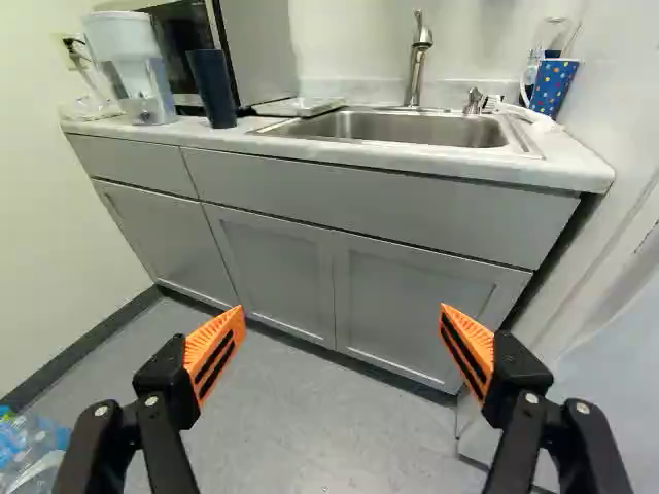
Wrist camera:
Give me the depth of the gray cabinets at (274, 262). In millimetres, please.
806 mm
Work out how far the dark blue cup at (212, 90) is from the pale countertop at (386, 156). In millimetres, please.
480 mm
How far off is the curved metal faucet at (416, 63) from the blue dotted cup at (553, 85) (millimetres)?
378 mm
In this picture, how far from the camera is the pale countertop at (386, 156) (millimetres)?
468 mm
